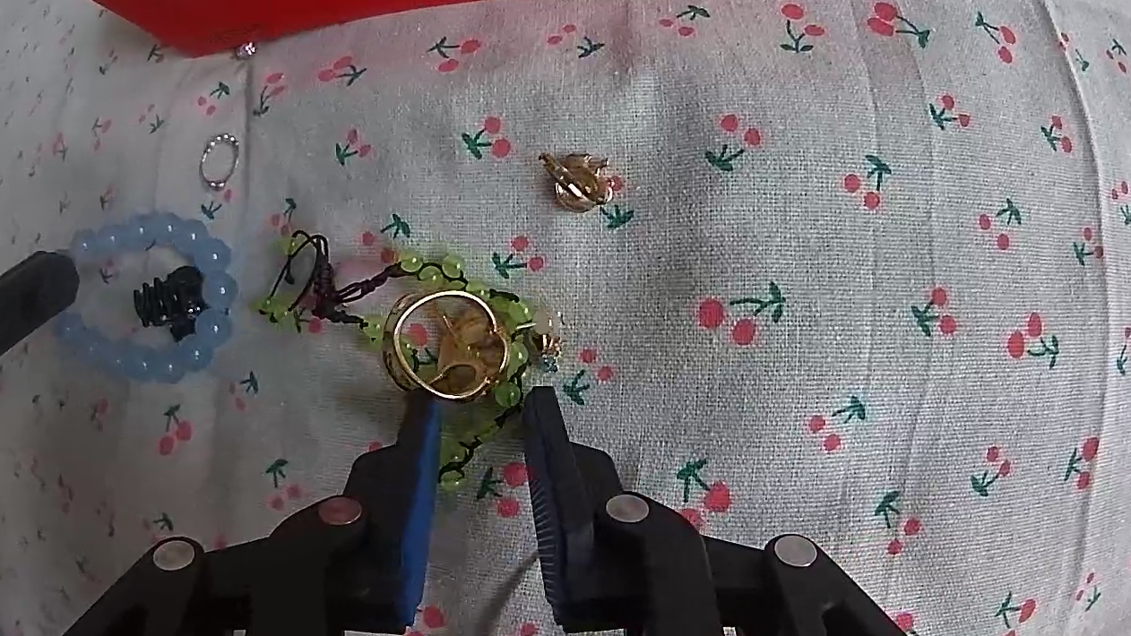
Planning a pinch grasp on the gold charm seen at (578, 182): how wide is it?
Something like 1.3 cm.
